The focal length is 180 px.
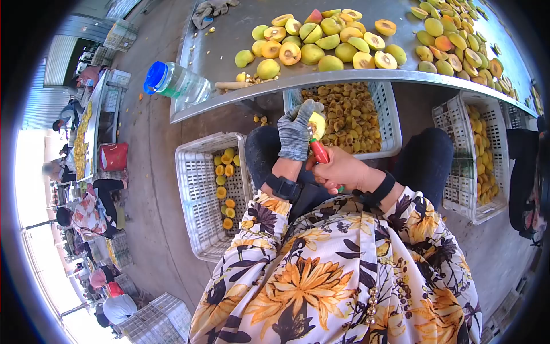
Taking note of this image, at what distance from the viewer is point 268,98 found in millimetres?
839

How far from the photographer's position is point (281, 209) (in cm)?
32.6

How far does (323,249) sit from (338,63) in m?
0.391

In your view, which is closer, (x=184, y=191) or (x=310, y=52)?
(x=310, y=52)

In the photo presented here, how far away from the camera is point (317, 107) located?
30.1 centimetres

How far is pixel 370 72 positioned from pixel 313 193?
0.292 metres

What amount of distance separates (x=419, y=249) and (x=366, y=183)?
15.9cm

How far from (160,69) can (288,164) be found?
375mm

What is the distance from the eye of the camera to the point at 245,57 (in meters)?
0.404

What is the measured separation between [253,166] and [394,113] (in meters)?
0.440

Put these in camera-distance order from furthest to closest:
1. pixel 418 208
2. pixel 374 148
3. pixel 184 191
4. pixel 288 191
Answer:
pixel 184 191, pixel 374 148, pixel 288 191, pixel 418 208

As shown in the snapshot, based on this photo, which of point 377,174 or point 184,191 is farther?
point 184,191

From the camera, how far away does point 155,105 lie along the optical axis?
3.553 feet

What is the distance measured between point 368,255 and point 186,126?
1137 millimetres

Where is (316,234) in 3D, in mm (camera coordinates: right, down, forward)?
(55, 95, 283)

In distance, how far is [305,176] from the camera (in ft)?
1.116

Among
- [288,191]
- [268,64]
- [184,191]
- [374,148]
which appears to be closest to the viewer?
[288,191]

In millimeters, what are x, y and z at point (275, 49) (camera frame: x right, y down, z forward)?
(-19, -338, 377)

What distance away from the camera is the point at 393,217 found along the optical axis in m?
0.256

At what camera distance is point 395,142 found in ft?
1.464

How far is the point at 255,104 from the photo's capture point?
0.748 meters

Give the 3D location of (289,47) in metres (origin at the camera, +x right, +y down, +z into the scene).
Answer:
(0.016, -0.325, 0.353)

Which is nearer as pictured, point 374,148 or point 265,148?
point 265,148
